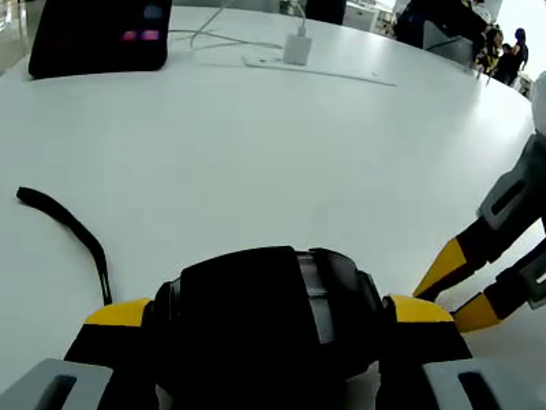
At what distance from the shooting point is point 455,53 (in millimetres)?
1144

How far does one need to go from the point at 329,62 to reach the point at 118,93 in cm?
42.6

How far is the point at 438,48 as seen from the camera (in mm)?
1134

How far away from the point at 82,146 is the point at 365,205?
0.272 m

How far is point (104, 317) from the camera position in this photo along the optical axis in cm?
8.6

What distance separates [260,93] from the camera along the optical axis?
1.208 feet

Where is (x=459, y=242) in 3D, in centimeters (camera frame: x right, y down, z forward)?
(11.9, 2.8, 15.7)

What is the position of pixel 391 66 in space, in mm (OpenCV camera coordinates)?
(312, -356, 649)

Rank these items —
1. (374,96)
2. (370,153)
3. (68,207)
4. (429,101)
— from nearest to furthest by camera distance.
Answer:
(68,207)
(370,153)
(374,96)
(429,101)

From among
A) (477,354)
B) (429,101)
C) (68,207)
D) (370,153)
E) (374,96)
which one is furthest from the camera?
(429,101)

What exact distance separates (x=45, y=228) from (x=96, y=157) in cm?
8.8

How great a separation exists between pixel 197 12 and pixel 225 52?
43.3 cm

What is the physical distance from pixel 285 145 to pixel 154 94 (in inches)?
7.09

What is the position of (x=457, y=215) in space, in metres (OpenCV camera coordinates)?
(0.194, 0.016, 0.261)

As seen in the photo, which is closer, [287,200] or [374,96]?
[287,200]

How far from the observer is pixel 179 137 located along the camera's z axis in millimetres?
270

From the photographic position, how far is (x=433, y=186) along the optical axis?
289 millimetres

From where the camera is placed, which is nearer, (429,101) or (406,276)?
(406,276)

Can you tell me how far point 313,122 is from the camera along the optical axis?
337mm

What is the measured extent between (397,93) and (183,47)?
424mm

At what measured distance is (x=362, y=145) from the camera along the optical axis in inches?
12.55

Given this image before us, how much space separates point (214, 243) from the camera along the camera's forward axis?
0.641 feet

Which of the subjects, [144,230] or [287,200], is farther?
[287,200]
